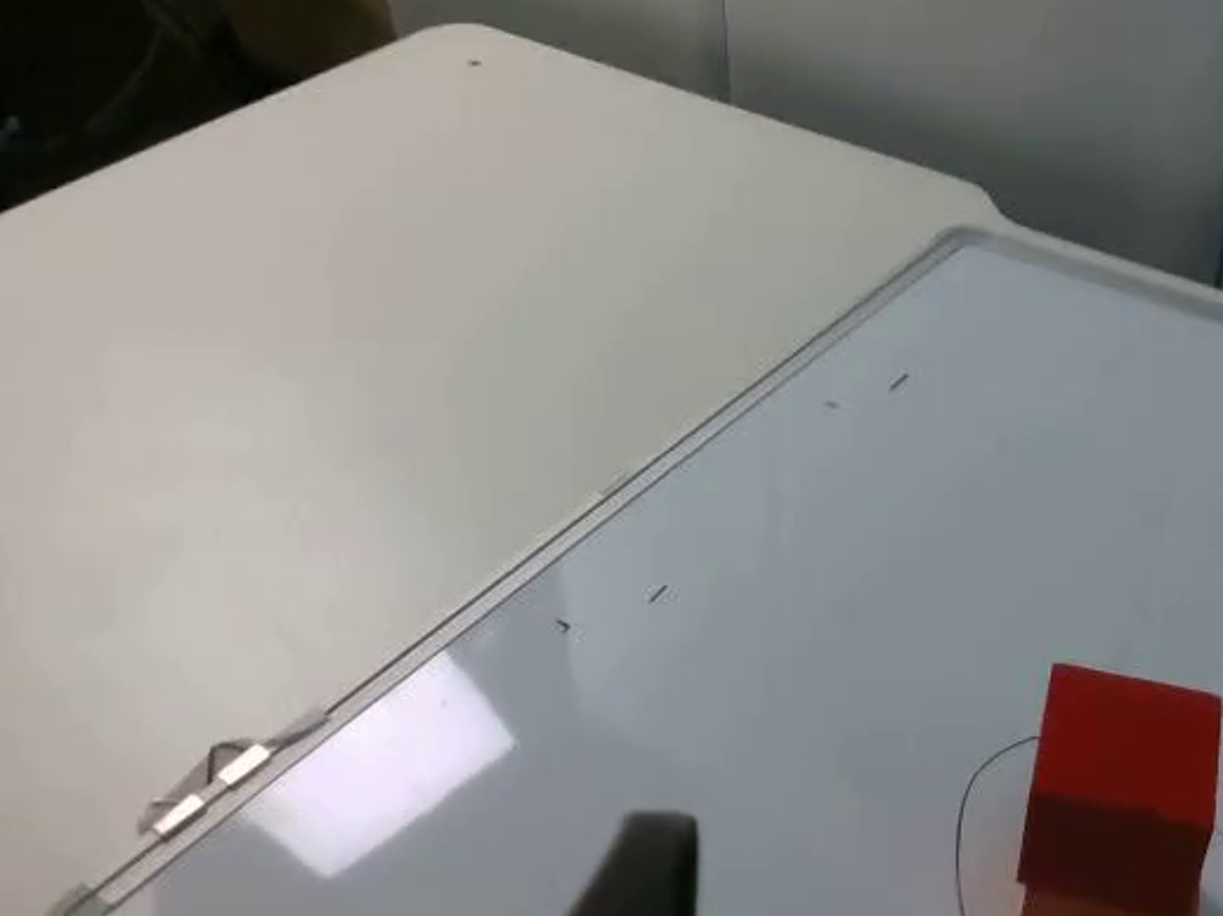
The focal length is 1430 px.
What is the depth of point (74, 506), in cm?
67.9
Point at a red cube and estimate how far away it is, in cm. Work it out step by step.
Location: (1120, 822)
Endpoints: (1102, 903), (1146, 680)
Size in the image = sqrt((1146 - 1102)^2 + (903 - 680)^2) = 227 px
Real size ≈ 6.7 cm
Depth = focal length * real size / size in the image = 1430 * 6.7 / 227 = 42.2 cm
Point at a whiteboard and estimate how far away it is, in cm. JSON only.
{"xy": [1035, 461], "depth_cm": 66.5}
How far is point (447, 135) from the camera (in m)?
0.960
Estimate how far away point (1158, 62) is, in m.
0.809
